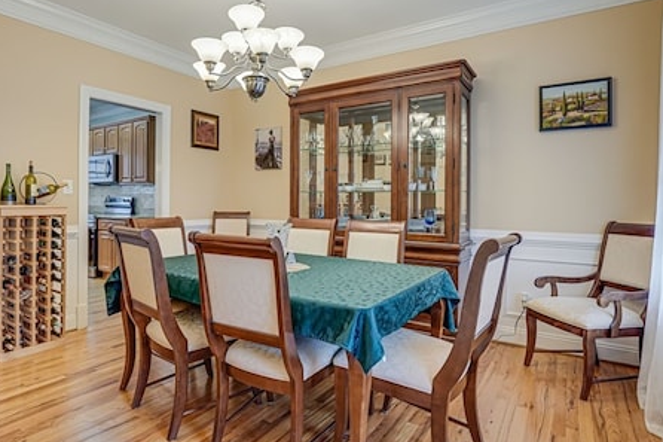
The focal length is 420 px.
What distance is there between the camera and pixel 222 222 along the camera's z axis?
13.4 feet

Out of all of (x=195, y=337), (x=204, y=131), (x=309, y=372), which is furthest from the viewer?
(x=204, y=131)

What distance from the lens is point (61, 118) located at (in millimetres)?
3248

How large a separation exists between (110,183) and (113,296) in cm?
393

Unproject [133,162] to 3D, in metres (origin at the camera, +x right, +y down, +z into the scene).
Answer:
(-2.60, -0.76, 5.31)

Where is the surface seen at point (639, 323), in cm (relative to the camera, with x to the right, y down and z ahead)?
(173, 57, 257)

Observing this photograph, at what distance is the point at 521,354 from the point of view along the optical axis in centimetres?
321

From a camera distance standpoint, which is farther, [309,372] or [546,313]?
[546,313]

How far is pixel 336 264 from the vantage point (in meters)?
2.48

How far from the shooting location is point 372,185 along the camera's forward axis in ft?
11.8

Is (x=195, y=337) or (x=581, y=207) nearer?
(x=195, y=337)

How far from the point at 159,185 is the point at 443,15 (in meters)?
3.05

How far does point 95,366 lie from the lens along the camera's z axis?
273 centimetres

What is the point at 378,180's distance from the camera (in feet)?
11.7

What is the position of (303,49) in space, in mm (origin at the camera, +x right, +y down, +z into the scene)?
(-155, -924, 2236)

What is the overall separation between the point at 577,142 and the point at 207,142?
344 centimetres

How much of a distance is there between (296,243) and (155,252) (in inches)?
55.6

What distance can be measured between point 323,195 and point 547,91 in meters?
1.90

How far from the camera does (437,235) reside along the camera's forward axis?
3230 millimetres

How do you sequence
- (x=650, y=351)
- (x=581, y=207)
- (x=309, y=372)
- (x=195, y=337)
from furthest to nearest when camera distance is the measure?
(x=581, y=207) > (x=650, y=351) > (x=195, y=337) > (x=309, y=372)

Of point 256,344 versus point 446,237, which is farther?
point 446,237

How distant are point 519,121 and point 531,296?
134 cm

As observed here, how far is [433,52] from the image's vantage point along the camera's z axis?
365 cm
